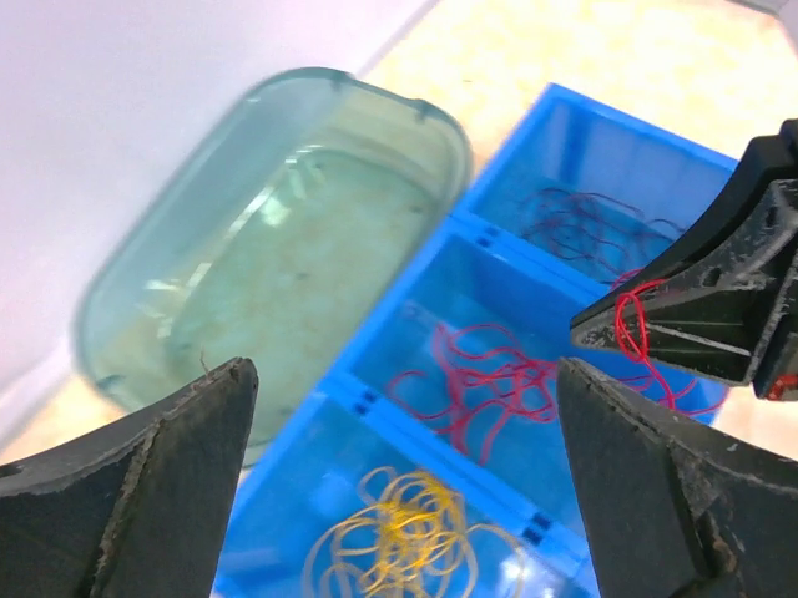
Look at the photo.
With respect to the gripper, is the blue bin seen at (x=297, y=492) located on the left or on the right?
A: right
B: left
B

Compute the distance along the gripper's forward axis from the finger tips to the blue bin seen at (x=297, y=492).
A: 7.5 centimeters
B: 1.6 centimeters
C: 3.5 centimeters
A

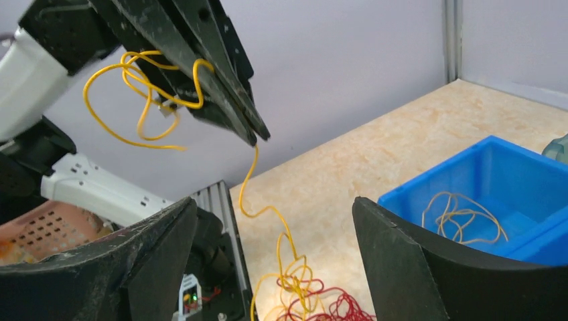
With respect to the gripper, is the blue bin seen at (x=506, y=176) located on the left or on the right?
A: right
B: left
A

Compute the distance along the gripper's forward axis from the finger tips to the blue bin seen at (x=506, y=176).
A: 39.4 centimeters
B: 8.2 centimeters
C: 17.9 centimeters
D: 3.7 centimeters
C

